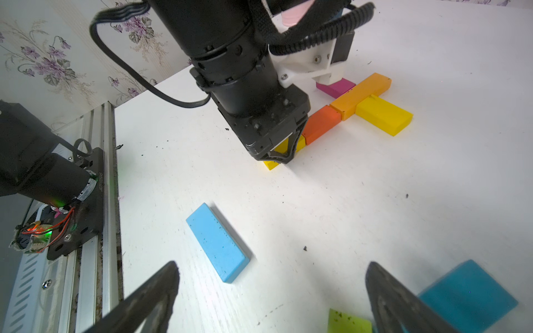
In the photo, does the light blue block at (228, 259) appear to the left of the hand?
yes
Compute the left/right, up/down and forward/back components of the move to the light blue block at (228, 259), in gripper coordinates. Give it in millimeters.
40 mm to the left, then 72 mm down, then 63 mm forward
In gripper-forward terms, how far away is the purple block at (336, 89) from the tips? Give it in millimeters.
247 mm
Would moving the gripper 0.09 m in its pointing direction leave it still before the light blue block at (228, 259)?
no
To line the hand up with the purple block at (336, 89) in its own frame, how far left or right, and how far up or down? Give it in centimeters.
10.3 cm to the right, then 5.6 cm up
